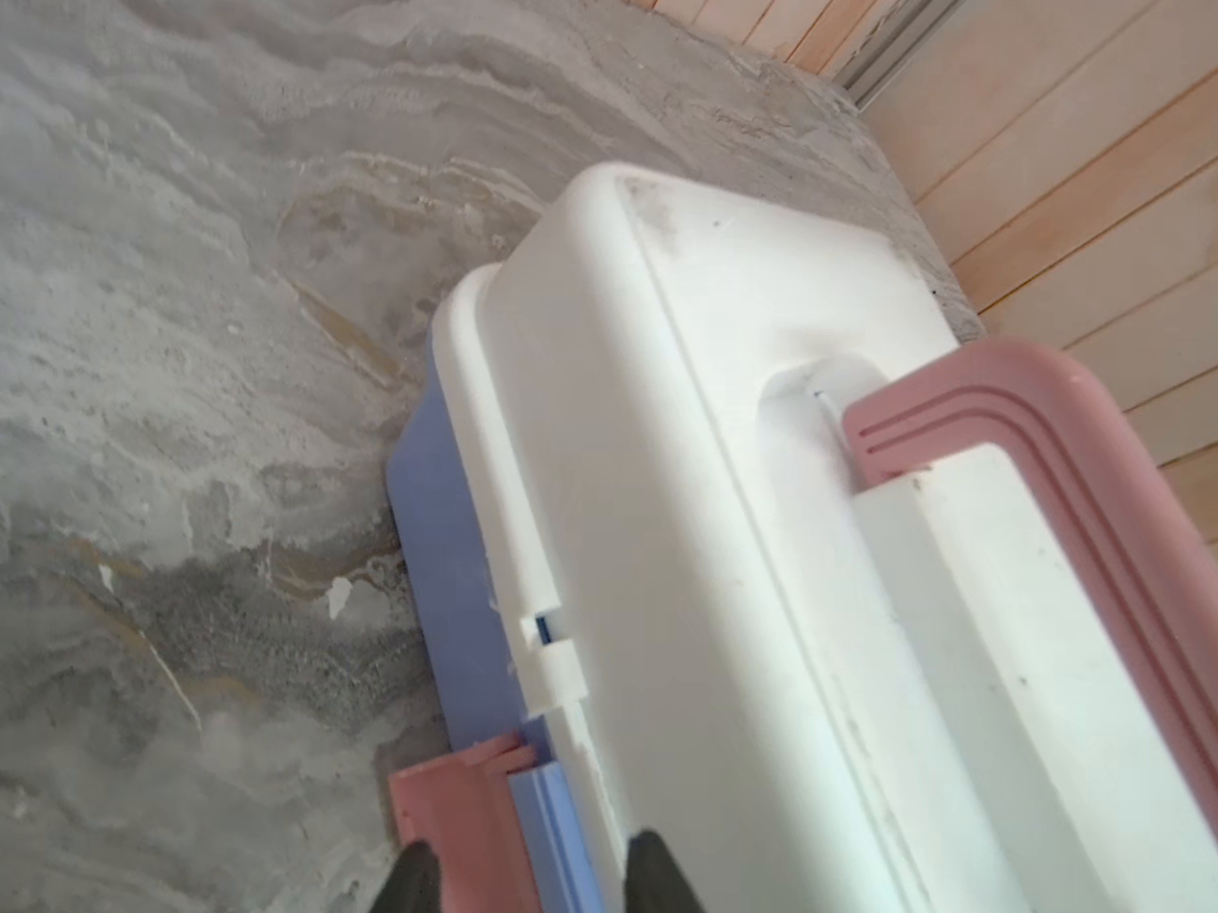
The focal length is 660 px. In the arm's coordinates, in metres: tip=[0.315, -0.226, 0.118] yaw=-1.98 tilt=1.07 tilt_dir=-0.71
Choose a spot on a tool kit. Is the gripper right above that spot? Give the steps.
Tool kit: at (680, 498)
Spot straight below the gripper: (329, 896)
Offset right in the image ≈ 0.023 m
Offset up in the image ≈ 0.056 m
Image right, in the arm's axes = (cos(yaw), sin(yaw)) = (cos(-1.98), sin(-1.98)) = (-0.398, -0.917)
Image up, in the arm's axes = (-sin(yaw), cos(yaw)) = (0.917, -0.398)
Move = offset right · image right + offset up · image up = 0.023 · (-0.398, -0.917) + 0.056 · (0.917, -0.398) = (0.042, -0.043) m
New position = tip + move = (0.315, -0.226) + (0.042, -0.043) = (0.357, -0.269) m
Length of the move = √(0.042² + (-0.043)²) = 0.060 m
Lined up (within 0.02 m)? 0.060 ≥ 0.02, so no
